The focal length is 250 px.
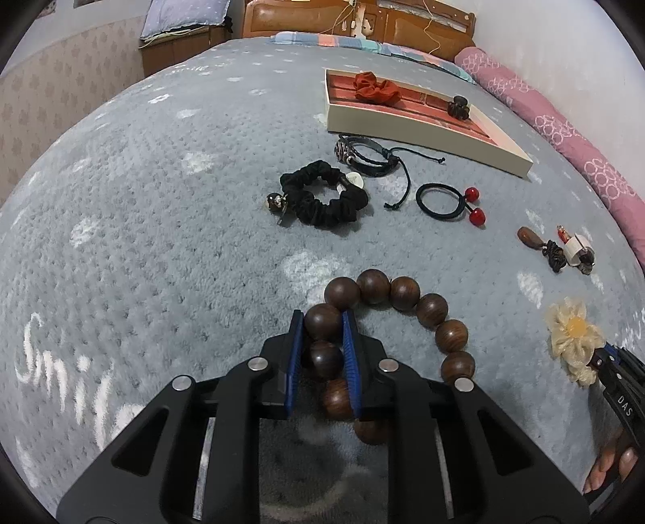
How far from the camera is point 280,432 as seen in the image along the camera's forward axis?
0.09 meters

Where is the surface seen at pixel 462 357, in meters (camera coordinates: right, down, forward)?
(0.072, 0.052, 0.106)

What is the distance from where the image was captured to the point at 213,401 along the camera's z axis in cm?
6.3

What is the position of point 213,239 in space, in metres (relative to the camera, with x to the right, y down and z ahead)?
(-0.070, -0.011, 0.150)

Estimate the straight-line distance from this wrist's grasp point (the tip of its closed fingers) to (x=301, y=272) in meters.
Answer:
0.03

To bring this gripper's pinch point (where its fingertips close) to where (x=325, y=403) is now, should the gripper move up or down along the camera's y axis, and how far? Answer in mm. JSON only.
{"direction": "down", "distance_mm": 27}

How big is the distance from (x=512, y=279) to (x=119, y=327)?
10.96 inches

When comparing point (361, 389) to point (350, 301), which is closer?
point (361, 389)

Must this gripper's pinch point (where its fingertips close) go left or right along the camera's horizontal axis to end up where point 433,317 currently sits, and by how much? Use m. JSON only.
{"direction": "right", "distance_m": 0.062}

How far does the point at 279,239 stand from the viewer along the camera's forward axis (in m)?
0.16

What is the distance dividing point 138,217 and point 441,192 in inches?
10.50

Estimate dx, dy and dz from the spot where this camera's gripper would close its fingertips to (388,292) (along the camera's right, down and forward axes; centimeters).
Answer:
(3.7, -1.5, 0.4)

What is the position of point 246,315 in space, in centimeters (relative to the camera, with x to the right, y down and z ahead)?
(-3.9, 3.0, 12.3)

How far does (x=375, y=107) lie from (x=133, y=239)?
1.216 feet

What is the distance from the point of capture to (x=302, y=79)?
16.47 inches

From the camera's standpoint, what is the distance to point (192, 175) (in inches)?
7.36

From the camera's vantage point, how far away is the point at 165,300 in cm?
11.9

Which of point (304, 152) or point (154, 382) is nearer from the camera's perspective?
point (154, 382)

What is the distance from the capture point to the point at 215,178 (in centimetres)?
18.8

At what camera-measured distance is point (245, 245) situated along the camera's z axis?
15.2cm

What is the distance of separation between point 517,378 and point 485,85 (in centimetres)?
169.3

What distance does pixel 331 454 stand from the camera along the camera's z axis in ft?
0.27

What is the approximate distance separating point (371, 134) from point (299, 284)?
21.3 centimetres

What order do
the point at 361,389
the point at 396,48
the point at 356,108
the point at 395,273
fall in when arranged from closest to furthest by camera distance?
the point at 361,389, the point at 395,273, the point at 356,108, the point at 396,48

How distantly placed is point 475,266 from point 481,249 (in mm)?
24

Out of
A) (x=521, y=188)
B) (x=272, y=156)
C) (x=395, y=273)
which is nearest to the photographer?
(x=395, y=273)

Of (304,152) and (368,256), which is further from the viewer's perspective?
(304,152)
